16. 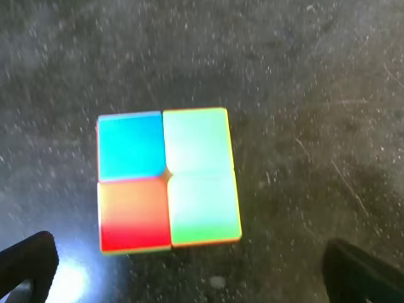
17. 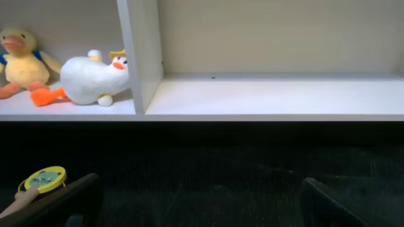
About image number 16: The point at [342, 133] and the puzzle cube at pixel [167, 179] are 11.4 centimetres apart.
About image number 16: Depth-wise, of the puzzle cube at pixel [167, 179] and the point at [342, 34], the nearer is the puzzle cube at pixel [167, 179].
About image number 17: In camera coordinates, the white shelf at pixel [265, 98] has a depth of 36.0 centimetres.
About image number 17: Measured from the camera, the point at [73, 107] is 33.5 centimetres away.
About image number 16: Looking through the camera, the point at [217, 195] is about 10.3 centimetres away.
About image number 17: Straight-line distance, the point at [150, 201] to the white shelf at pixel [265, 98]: 24.7 centimetres.
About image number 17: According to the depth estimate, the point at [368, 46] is 45.1 centimetres from the camera.
